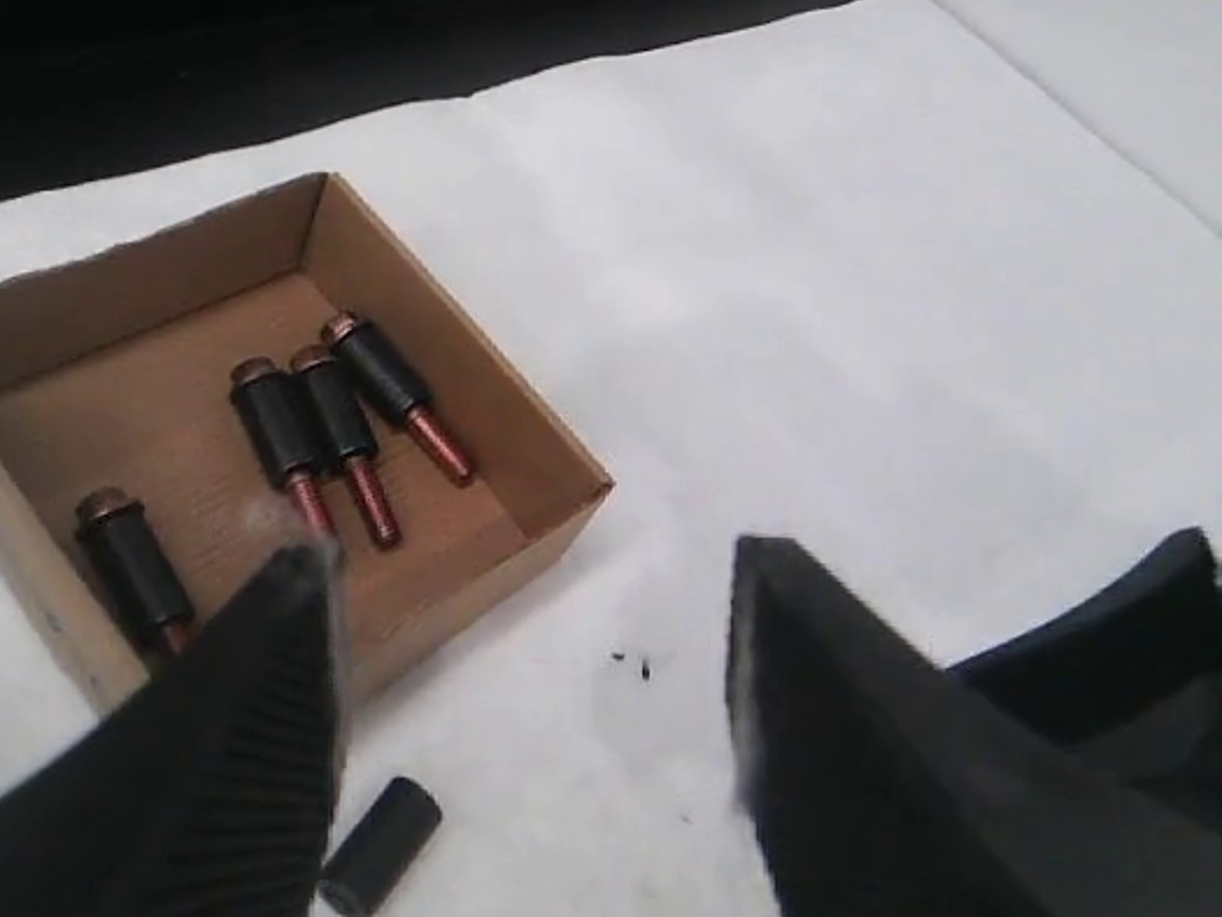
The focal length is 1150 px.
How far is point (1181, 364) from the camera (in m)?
0.552
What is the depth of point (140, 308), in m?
0.376
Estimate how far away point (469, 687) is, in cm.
34.6
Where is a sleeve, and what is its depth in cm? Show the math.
Pixel: (380, 850)
Endpoints: (354, 829), (407, 871)
Apparent span = √((407 − 354)² + (871 − 829)²) = 68 px
Actual span ≈ 1.7 cm
Depth = focal length × actual span / apparent span = 1150 × 1.7 / 68 = 28.8 cm
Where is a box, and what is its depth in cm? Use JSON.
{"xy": [480, 385], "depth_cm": 37.4}
